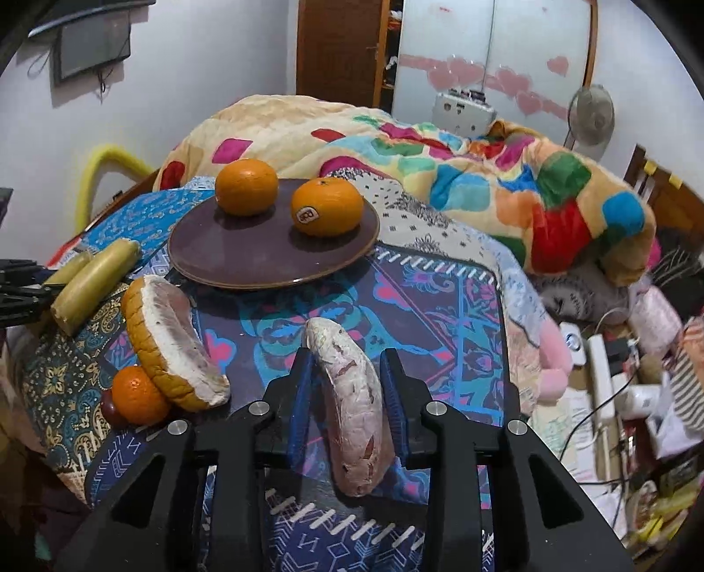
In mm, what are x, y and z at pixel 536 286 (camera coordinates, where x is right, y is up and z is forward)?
(377, 12, 438)

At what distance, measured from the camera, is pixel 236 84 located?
58.52 inches

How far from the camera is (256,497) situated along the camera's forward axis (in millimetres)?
45

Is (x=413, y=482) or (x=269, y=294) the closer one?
(x=413, y=482)

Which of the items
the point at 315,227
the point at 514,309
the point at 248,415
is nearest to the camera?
the point at 248,415

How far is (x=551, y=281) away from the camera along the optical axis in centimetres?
42.1

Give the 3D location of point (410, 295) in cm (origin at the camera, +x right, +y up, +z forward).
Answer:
(5.0, -0.3, 20.1)

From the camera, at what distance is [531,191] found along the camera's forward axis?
1.445ft

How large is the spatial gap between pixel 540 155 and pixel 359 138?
45.6 centimetres

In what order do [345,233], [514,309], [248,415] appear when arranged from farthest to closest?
[514,309] > [345,233] > [248,415]

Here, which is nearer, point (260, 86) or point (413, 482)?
point (413, 482)

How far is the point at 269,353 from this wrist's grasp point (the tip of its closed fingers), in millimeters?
56

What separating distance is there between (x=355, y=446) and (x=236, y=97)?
2257 mm

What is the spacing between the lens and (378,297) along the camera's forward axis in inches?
7.81

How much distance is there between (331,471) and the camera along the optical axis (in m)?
0.11

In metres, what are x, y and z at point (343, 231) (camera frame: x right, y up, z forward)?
(0.000, 0.050, 0.224)

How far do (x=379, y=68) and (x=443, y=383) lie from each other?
206.7 cm

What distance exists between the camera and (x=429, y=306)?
194 mm

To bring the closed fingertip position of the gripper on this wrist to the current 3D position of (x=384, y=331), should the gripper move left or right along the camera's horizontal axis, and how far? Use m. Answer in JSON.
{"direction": "right", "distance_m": 0.025}

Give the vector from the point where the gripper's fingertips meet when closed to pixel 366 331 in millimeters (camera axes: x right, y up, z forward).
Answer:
(14, 11, 48)

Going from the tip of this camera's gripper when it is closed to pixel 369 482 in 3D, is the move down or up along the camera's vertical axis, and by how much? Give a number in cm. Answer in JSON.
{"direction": "down", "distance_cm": 4.0}

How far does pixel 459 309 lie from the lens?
0.627ft

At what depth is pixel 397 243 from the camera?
0.813 ft

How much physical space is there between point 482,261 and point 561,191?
1.378 ft

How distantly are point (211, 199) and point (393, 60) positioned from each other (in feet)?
6.47

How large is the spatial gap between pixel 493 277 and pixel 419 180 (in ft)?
0.99

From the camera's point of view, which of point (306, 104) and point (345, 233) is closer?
point (345, 233)
